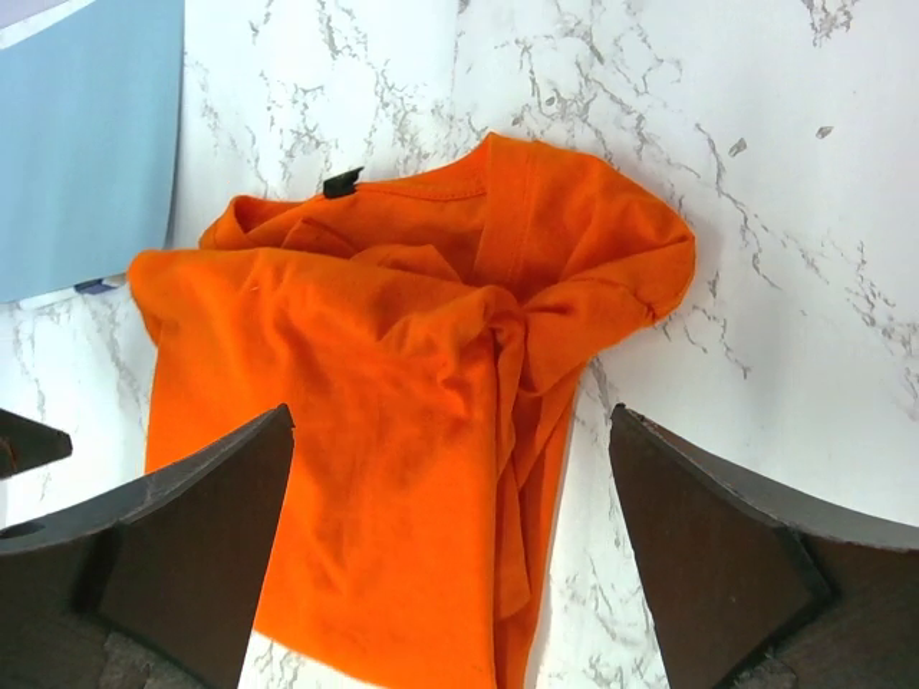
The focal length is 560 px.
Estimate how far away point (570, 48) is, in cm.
24.3
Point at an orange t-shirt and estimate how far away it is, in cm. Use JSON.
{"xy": [425, 315], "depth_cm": 20.1}
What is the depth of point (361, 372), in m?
0.23
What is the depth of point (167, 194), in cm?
35.0
